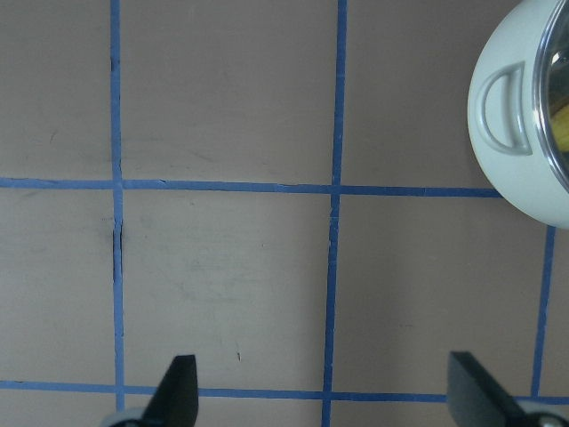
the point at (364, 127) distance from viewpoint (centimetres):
44
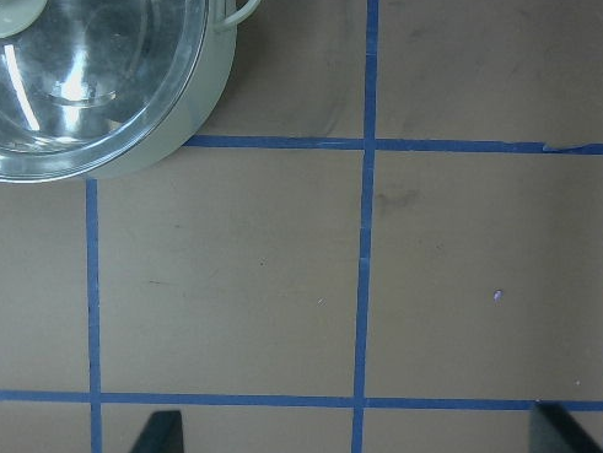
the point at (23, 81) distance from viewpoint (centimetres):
37
